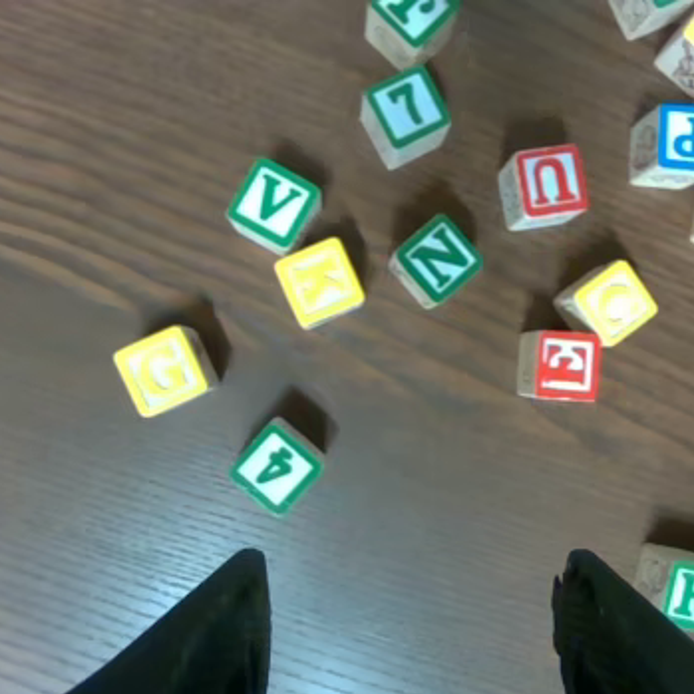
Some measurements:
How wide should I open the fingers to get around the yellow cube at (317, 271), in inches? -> My estimate is 1.2 inches.
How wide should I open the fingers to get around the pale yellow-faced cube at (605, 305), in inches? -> My estimate is 1.3 inches.
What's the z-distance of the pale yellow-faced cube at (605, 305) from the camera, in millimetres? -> 290 millimetres, roughly.
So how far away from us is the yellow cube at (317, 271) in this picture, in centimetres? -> That's 27.5 centimetres.
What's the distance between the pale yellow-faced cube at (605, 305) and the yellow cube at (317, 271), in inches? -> Roughly 5.1 inches.
